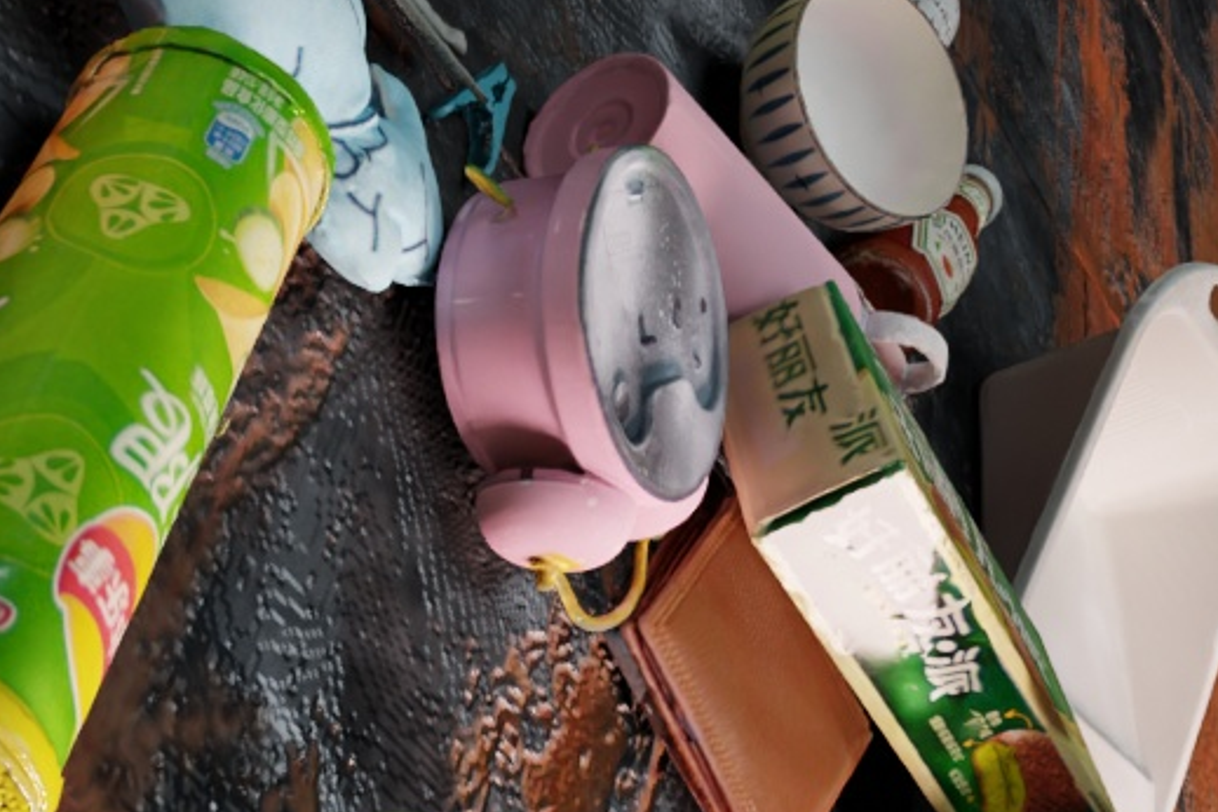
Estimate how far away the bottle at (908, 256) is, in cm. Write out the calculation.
Edges: (853, 279), (1001, 186)
Real size across the view ≈ 8.6 cm
Apparent size = √((1001 - 853)² + (279 - 186)²) = 175 px
Focal length ≈ 2150 px
Distance = focal length · real size / apparent size = 2150 · 8.6 / 175 = 105.7 cm
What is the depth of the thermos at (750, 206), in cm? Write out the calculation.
Edges: (552, 94), (947, 363)
Real size across the view ≈ 18.6 cm
Apparent size = √((947 - 552)² + (363 - 94)²) = 478 px
Distance = focal length · real size / apparent size = 2150 · 18.6 / 478 = 83.7 cm
